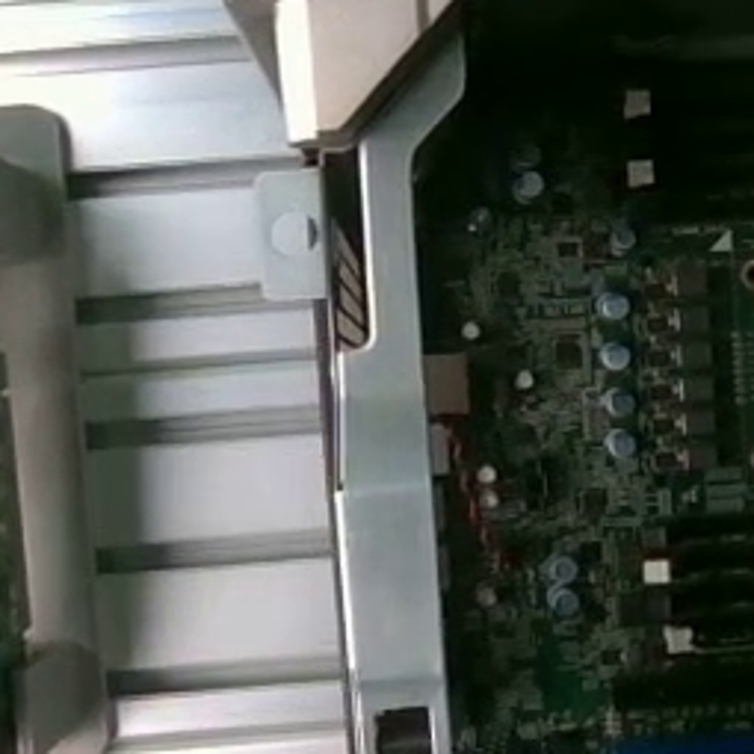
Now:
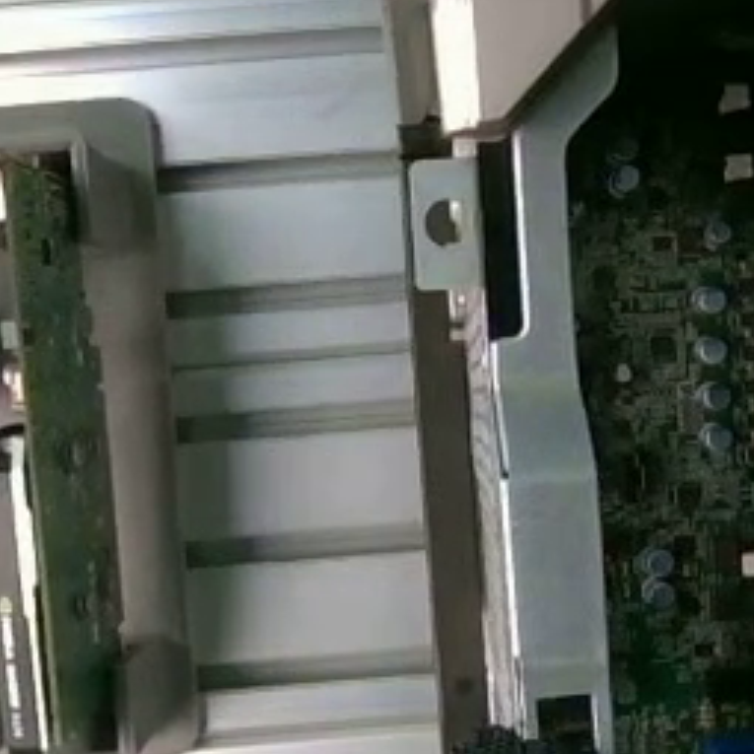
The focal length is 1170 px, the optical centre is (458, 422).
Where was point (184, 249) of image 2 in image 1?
[94, 255]
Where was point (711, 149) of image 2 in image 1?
[614, 155]
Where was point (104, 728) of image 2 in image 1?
[5, 735]
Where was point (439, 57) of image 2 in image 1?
[281, 68]
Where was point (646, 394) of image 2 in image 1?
[551, 400]
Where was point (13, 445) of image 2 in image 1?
out of view
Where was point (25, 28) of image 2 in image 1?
out of view
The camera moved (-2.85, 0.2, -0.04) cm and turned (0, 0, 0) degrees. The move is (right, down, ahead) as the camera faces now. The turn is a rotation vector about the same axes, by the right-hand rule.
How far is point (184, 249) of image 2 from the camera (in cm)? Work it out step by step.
In image 1: (94, 255)
Lens distortion: small
Without the rotation = (94, 255) rotated by (0, 0, 0) degrees = (94, 255)
Disparity in x = 94 - 184 = -90 px
Pixels from centre = 94 - 458 = -364 px
Depth = (focal length * move right - pixels from centre * move ahead) / disparity = (1170 * (-2.85) - (-364) * (-0.04)) / (-90) = (-3334.5 - 14.56) / (-90) = -3349.06 / (-90) = 37.2 cm
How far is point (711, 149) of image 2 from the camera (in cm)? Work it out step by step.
In image 1: (614, 155)
Lens distortion: small
Without the rotation = (614, 155) rotated by (0, 0, 0) degrees = (614, 155)
Disparity in x = 614 - 711 = -97 px
Pixels from centre = 614 - 458 = 156 px
Depth = (focal length * move right - pixels from centre * move ahead) / disparity = (1170 * (-2.85) - 156 * (-0.04)) / (-97) = (-3334.5 - (-6.24)) / (-97) = -3328.26 / (-97) = 34.3 cm
